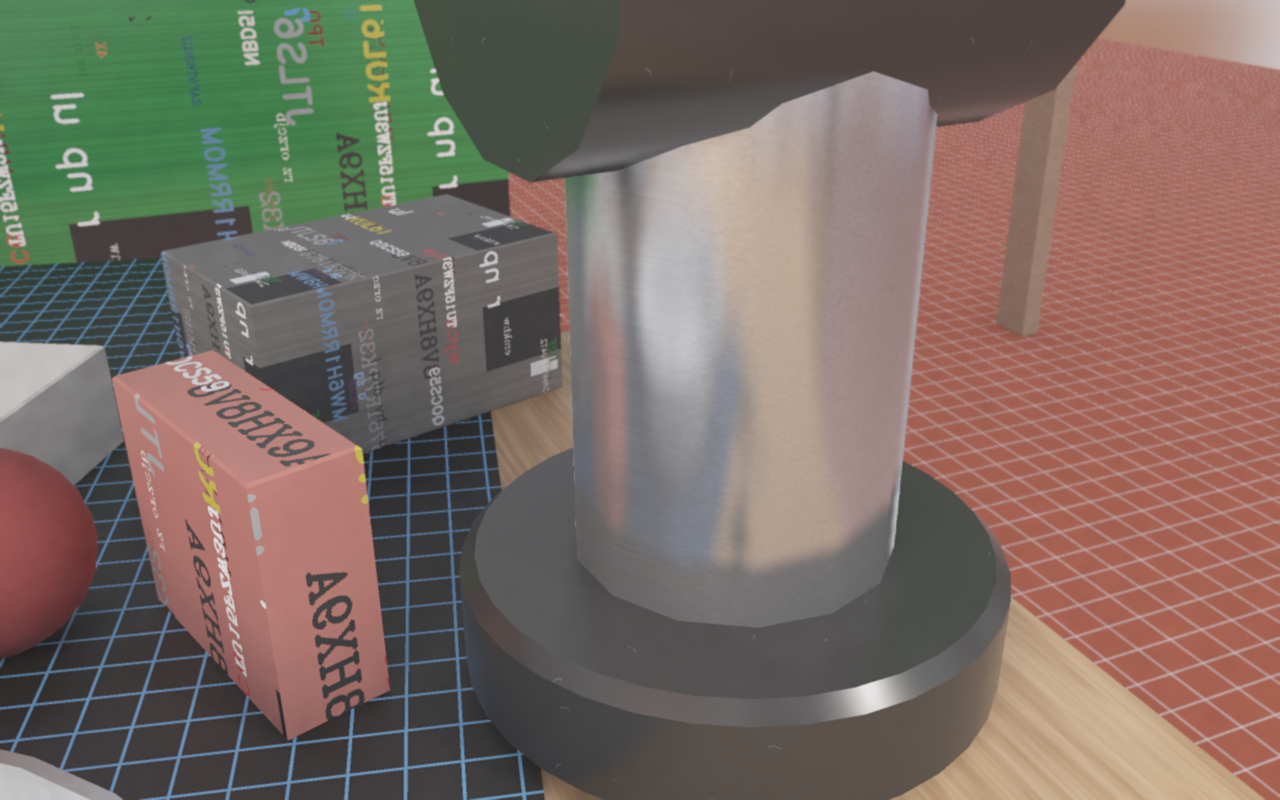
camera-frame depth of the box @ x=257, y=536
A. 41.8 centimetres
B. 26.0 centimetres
B
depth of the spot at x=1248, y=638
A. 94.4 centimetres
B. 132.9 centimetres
B
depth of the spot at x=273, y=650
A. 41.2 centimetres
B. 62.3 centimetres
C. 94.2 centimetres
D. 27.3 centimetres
D
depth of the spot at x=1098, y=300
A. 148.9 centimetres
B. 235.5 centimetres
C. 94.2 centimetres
B
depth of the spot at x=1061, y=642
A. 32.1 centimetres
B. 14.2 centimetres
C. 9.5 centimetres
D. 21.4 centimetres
A
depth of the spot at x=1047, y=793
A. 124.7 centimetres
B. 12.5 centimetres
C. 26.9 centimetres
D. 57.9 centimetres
C
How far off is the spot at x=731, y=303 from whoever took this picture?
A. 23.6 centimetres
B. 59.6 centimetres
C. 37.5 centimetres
A
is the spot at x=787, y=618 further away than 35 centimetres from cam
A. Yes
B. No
B
